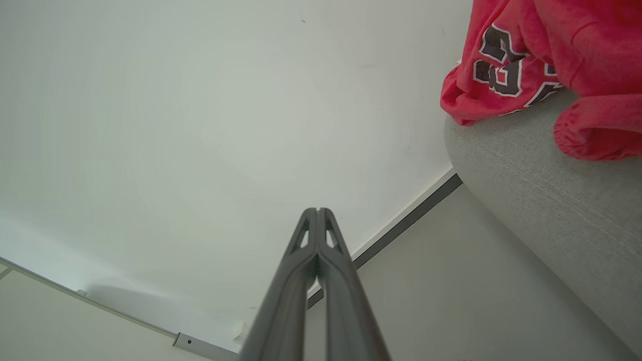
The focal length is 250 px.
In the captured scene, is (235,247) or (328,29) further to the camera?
(235,247)

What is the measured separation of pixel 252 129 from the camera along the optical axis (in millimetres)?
637

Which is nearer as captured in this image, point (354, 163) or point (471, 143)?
point (471, 143)

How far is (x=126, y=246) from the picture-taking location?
2.622 feet

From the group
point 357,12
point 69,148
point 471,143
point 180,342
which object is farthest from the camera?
point 180,342

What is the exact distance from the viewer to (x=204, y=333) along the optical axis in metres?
1.018

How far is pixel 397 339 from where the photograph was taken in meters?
0.589

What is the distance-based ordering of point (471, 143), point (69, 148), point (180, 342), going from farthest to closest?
point (180, 342) > point (69, 148) > point (471, 143)

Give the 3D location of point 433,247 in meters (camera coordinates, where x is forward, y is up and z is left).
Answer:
(0.672, -0.186, -0.313)

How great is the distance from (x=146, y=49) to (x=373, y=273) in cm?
85.5

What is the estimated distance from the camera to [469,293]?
521 millimetres

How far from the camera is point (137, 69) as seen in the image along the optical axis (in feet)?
1.871

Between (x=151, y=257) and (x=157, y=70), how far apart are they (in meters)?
0.613

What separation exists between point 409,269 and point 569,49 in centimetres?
63.8

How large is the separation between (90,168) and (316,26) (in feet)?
2.332

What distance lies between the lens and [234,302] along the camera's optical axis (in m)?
0.929

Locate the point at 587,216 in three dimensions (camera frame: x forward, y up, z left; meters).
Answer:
(0.177, -0.027, -0.203)

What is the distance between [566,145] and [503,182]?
0.101 m

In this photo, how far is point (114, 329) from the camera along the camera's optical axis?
2.351 feet

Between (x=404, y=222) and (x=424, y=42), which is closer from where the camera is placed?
(x=424, y=42)

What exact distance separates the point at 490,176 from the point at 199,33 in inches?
23.98

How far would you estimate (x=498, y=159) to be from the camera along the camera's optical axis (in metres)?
0.274

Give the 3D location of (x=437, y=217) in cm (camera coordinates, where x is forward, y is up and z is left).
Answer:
(72.0, -11.1, -34.2)
